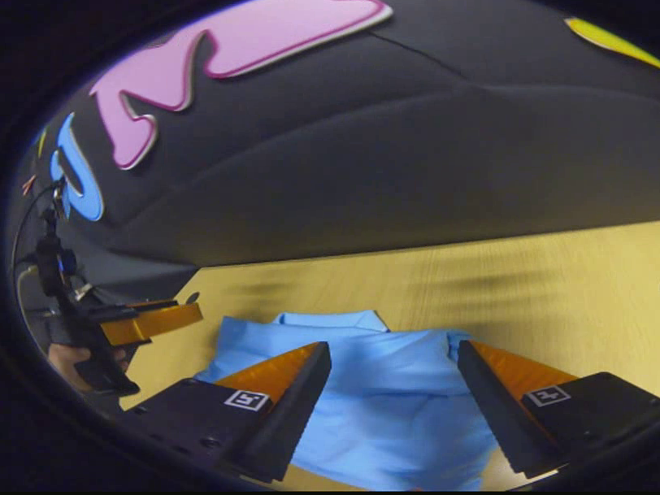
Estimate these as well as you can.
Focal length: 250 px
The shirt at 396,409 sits 6.2 inches from the camera.
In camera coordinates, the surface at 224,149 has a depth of 9.4 inches.
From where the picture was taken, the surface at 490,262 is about 9.7 inches away.
